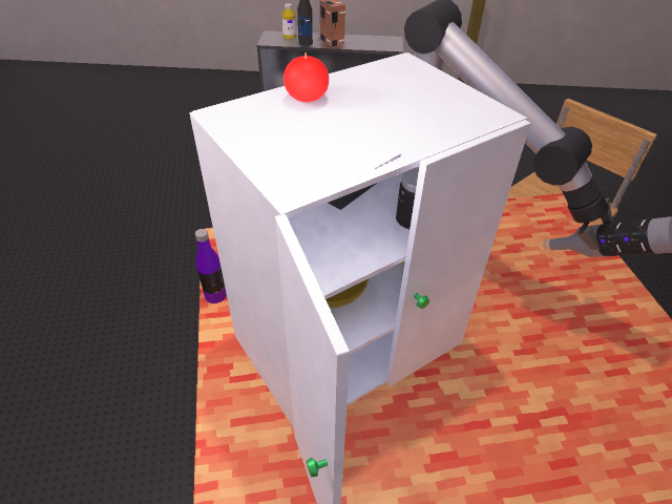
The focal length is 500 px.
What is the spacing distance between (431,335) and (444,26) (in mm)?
681

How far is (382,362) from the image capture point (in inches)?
48.37

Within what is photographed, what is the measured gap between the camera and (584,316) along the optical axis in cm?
135.7

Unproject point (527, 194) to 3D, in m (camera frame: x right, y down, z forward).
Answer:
(0.930, -0.278, 2.447)

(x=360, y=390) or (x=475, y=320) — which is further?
(x=475, y=320)

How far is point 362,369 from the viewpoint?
121.5 cm

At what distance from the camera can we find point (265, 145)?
2.587ft

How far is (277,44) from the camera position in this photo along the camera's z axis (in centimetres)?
213.0

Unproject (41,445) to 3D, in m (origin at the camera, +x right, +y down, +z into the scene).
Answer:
(-1.159, 0.763, 1.984)

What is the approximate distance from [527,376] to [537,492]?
278 mm

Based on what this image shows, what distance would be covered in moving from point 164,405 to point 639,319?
1.78 m

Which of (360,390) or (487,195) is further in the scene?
(360,390)

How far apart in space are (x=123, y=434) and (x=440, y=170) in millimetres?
1817

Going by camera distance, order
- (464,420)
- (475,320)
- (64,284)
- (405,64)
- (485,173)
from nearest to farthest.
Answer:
(485,173)
(405,64)
(464,420)
(475,320)
(64,284)

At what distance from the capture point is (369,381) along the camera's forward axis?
1190mm

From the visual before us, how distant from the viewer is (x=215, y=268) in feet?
4.23

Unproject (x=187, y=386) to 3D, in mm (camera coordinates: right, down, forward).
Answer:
(-643, 584, 2181)

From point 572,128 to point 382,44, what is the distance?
1255mm

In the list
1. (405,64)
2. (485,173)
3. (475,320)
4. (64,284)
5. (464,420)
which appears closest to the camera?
(485,173)

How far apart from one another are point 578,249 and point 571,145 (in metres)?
0.28

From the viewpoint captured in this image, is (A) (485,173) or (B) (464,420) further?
(B) (464,420)

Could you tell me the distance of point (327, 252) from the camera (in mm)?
913

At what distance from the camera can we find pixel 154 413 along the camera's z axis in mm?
2091
